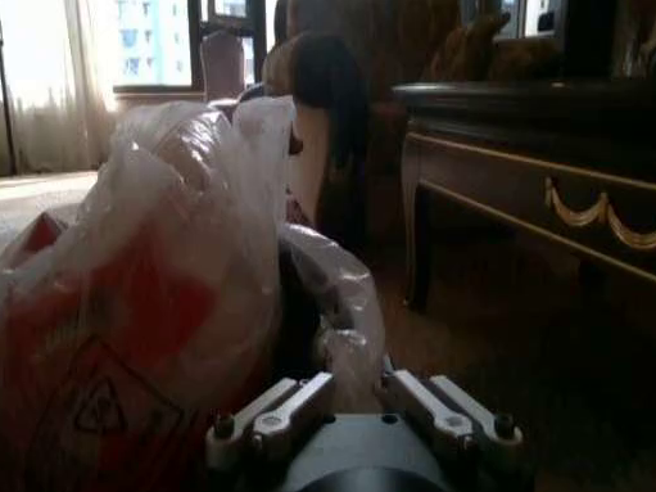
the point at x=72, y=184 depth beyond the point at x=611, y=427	2.16 m
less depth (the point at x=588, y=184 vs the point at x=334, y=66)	the point at x=588, y=184
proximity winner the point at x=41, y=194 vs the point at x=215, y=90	the point at x=41, y=194
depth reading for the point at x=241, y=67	3.81 m
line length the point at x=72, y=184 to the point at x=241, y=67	1.62 m
